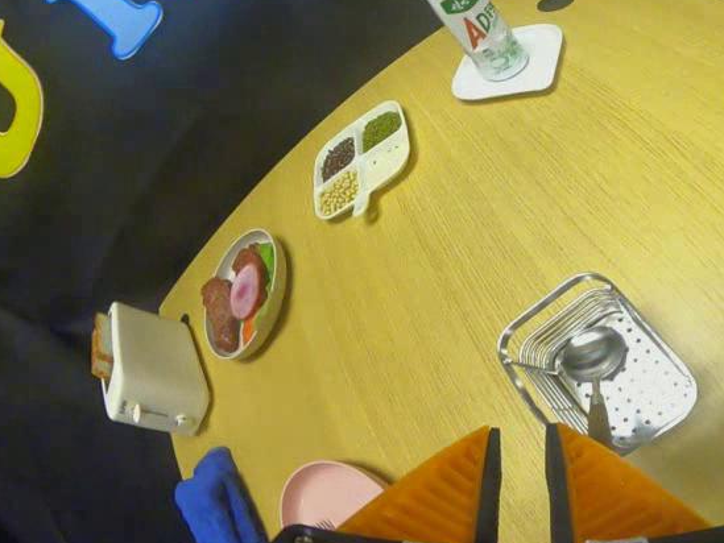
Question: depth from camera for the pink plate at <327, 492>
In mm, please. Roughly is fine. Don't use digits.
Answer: Three hundred eighty-five millimetres.

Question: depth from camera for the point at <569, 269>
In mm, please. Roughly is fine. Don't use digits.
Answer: Three hundred fourteen millimetres.

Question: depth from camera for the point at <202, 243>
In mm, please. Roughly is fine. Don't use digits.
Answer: Eight hundred ninety-four millimetres.

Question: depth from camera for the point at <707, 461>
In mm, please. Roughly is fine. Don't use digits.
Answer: One hundred eighty-two millimetres.

